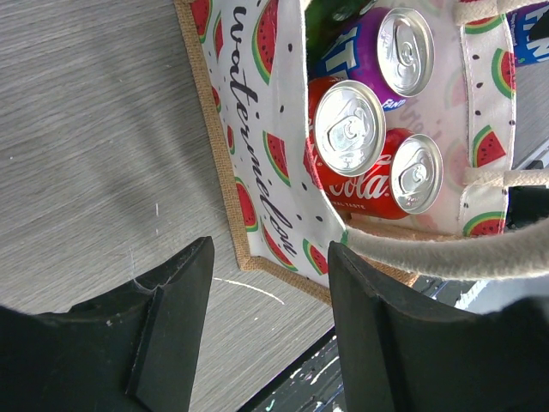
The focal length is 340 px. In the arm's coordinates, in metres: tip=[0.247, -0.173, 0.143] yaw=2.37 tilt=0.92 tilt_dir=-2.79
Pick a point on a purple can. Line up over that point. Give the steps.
Purple can: pixel (383, 51)
Where the gripper would land: (187, 215)
Error right in the image ≈ 0.084 m
Error up in the image ≈ 0.106 m
Image right, in the arm's axes = (cos(yaw), sin(yaw)) = (cos(2.37), sin(2.37)) = (-0.717, 0.697)
Image up, in the arm's axes = (-sin(yaw), cos(yaw)) = (-0.697, -0.717)
Move = error right * image right + error up * image up = 0.084 * (-0.717, 0.697) + 0.106 * (-0.697, -0.717) = (-0.134, -0.017) m
Target = tip + move = (0.247, -0.173) + (-0.134, -0.017) = (0.113, -0.190) m
Distance to move = sqrt((-0.134)^2 + (-0.017)^2) = 0.135 m
Lined up before the move (within 0.02 m)? 0.135 >= 0.02, so no
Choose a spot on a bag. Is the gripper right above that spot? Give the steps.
Bag: pixel (246, 59)
Where the gripper would land: (187, 215)
Error right in the image ≈ 0.003 m
Error up in the image ≈ 0.090 m
Image right, in the arm's axes = (cos(yaw), sin(yaw)) = (cos(2.37), sin(2.37)) = (-0.717, 0.697)
Image up, in the arm's axes = (-sin(yaw), cos(yaw)) = (-0.697, -0.717)
Move = error right * image right + error up * image up = 0.003 * (-0.717, 0.697) + 0.090 * (-0.697, -0.717) = (-0.065, -0.062) m
Target = tip + move = (0.247, -0.173) + (-0.065, -0.062) = (0.182, -0.235) m
Distance to move = sqrt((-0.065)^2 + (-0.062)^2) = 0.090 m
Lined up (within 0.02 m)? 0.090 >= 0.02, so no
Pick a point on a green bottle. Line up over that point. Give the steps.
Green bottle: pixel (327, 16)
Where the gripper would land: (187, 215)
Error right in the image ≈ 0.039 m
Error up in the image ≈ 0.113 m
Image right, in the arm's axes = (cos(yaw), sin(yaw)) = (cos(2.37), sin(2.37)) = (-0.717, 0.697)
Image up, in the arm's axes = (-sin(yaw), cos(yaw)) = (-0.697, -0.717)
Move = error right * image right + error up * image up = 0.039 * (-0.717, 0.697) + 0.113 * (-0.697, -0.717) = (-0.107, -0.054) m
Target = tip + move = (0.247, -0.173) + (-0.107, -0.054) = (0.140, -0.227) m
Distance to move = sqrt((-0.107)^2 + (-0.054)^2) = 0.120 m
Lined up before the move (within 0.02 m)? 0.120 >= 0.02, so no
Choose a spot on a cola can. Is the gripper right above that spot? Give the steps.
Cola can: pixel (399, 188)
Where the gripper would land: (187, 215)
Error right in the image ≈ 0.106 m
Error up in the image ≈ 0.025 m
Image right, in the arm's axes = (cos(yaw), sin(yaw)) = (cos(2.37), sin(2.37)) = (-0.717, 0.697)
Image up, in the arm's axes = (-sin(yaw), cos(yaw)) = (-0.697, -0.717)
Move = error right * image right + error up * image up = 0.106 * (-0.717, 0.697) + 0.025 * (-0.697, -0.717) = (-0.093, 0.056) m
Target = tip + move = (0.247, -0.173) + (-0.093, 0.056) = (0.154, -0.117) m
Distance to move = sqrt((-0.093)^2 + 0.056^2) = 0.109 m
Lined up (within 0.02 m)? 0.109 >= 0.02, so no
